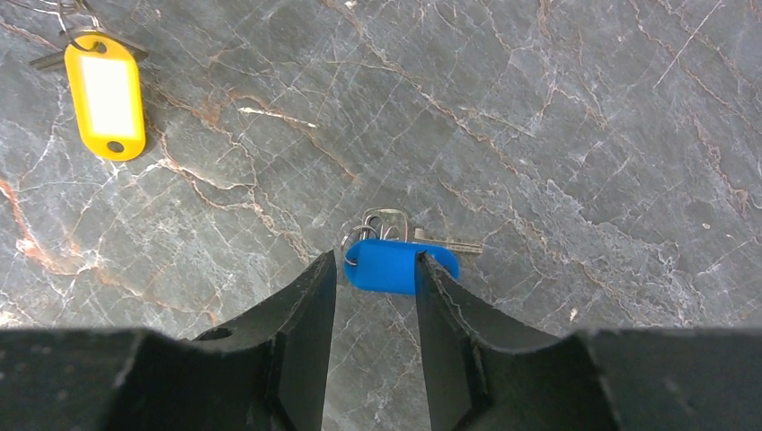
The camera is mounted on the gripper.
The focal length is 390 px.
Best lateral move for the gripper to line up with the yellow key located at (101, 69): left.
If the robot picked up the blue key located at (382, 273), it would carry it to the yellow key located at (101, 69) by moving it to the left in the frame.
In this shot, the vertical image direction of the yellow key located at (101, 69) with respect to the blue key located at (382, 273) is up.
